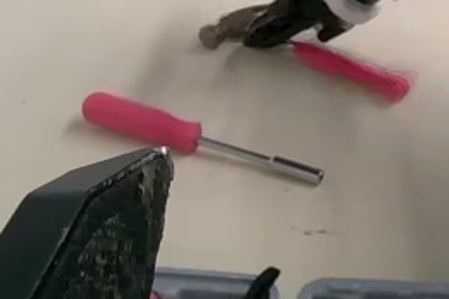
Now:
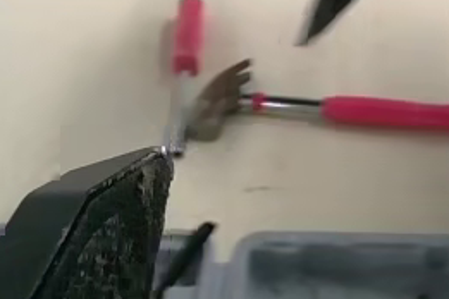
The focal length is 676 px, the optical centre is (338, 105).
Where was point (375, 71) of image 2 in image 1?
[429, 114]
